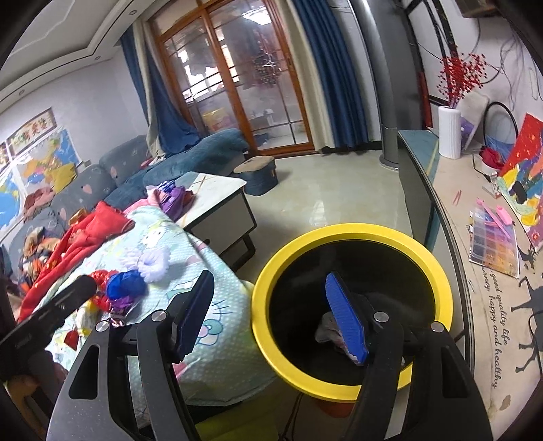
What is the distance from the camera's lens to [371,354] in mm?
56

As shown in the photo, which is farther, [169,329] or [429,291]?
[429,291]

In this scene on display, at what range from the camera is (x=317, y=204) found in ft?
4.485

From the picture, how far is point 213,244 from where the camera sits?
0.917 m

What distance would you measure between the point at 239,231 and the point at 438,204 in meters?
0.842

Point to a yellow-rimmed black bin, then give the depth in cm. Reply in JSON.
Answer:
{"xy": [353, 234], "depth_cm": 32.9}

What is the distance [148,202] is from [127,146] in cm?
254.4

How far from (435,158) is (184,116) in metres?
2.842

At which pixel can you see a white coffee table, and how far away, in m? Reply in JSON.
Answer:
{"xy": [218, 194], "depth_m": 0.891}

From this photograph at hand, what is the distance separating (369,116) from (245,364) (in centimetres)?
204.8

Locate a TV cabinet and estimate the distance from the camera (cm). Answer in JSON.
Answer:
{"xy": [442, 190], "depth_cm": 43.8}

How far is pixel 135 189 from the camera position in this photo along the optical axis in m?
1.987

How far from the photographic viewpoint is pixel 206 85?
214.8 cm

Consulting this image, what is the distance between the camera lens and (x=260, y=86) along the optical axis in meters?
2.004

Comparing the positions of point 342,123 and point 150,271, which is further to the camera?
point 342,123

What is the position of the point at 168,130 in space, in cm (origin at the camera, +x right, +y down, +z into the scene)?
(-128.9, -117.4, 223.6)

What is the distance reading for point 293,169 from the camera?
1.932m

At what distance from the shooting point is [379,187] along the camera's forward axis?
51.24 inches

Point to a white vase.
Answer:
[448,133]

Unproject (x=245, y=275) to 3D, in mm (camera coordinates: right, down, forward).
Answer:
(-127, 271, 1040)

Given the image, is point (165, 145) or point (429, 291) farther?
point (165, 145)
